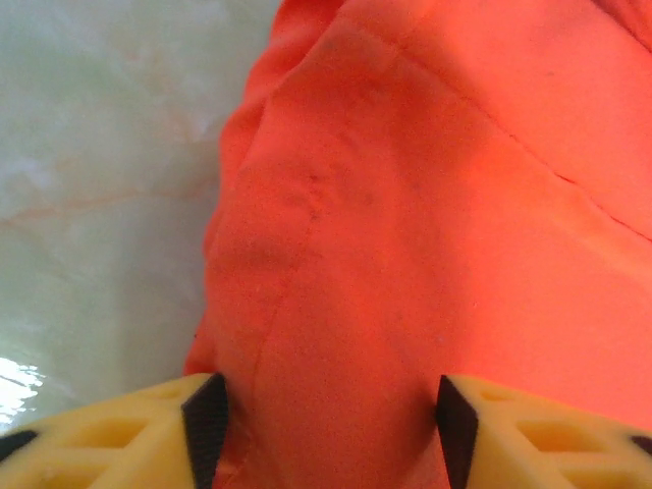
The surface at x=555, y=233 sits 5.0 inches from the camera.
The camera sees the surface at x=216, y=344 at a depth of 3.6 inches.
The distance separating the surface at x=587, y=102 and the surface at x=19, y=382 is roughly 6.8 inches.
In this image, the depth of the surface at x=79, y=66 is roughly 3.2 inches.
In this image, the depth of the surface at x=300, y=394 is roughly 3.5 inches.
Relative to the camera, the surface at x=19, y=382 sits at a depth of 3.4 inches.
